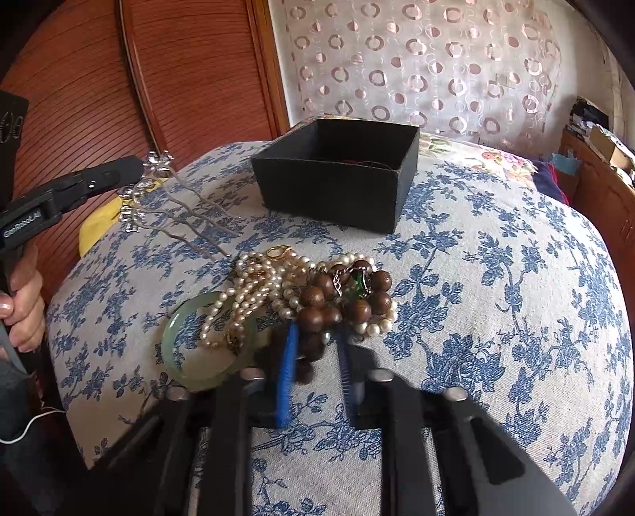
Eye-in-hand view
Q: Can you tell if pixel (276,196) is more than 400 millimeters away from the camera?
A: No.
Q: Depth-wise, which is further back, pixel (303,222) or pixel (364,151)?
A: Pixel (364,151).
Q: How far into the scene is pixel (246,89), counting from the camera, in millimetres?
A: About 958 millimeters.
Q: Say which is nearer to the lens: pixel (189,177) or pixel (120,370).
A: Pixel (120,370).
